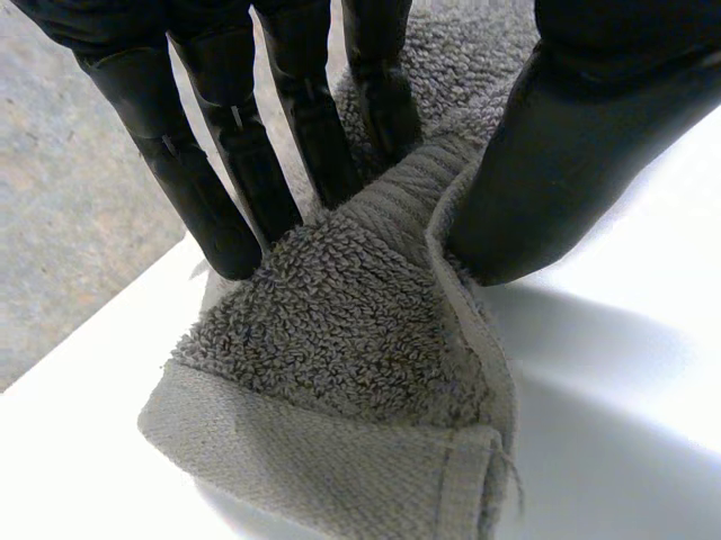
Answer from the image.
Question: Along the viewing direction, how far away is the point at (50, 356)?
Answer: around 44.9 cm

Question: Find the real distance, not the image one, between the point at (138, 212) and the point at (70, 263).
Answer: around 8.8 cm

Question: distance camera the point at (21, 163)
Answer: around 43.5 cm

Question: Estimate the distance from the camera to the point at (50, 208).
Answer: around 45.2 cm

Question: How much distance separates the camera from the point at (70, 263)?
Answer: around 46.9 cm

